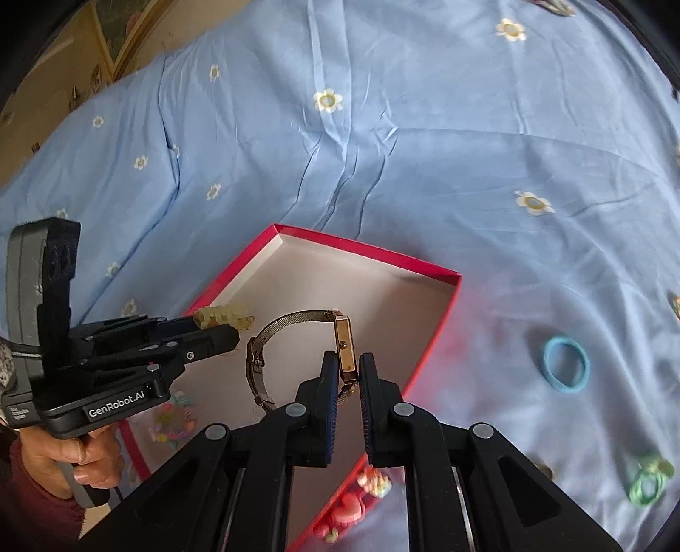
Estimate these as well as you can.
Distance from camera: which is greater, the spot at 286,232 or the spot at 328,472?
Answer:
spot at 286,232
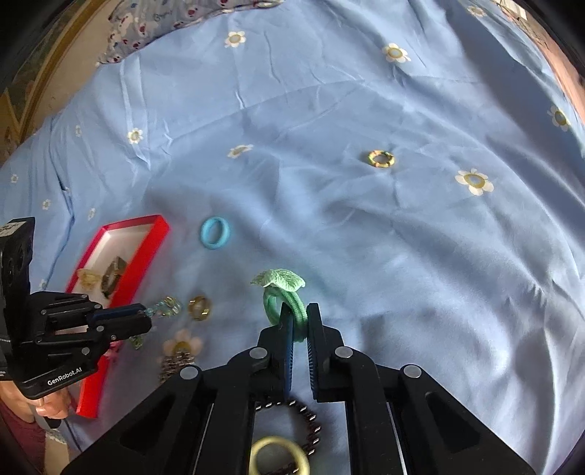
Distance from camera: which is greater, the spot at 199,196 or the spot at 371,227?
Answer:
spot at 199,196
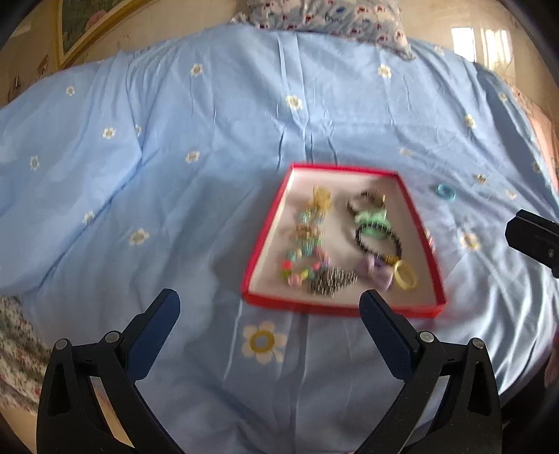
Distance from camera: which is greater, the spot at 428,167 or the spot at 280,379?
Answer:
spot at 428,167
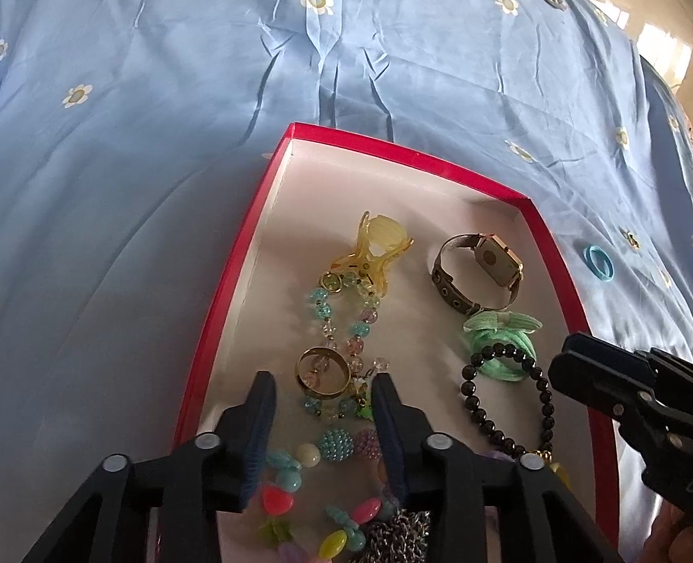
Distance from camera: which is greater, the spot at 336,557 or the spot at 558,366?
Answer:
spot at 558,366
